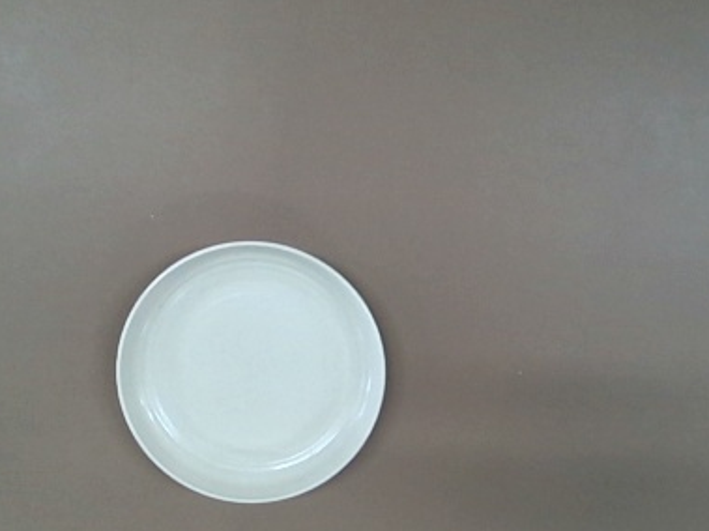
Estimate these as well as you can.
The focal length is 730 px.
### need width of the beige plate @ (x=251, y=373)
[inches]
7.9 in

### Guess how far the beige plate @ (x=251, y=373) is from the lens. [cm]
55.6 cm

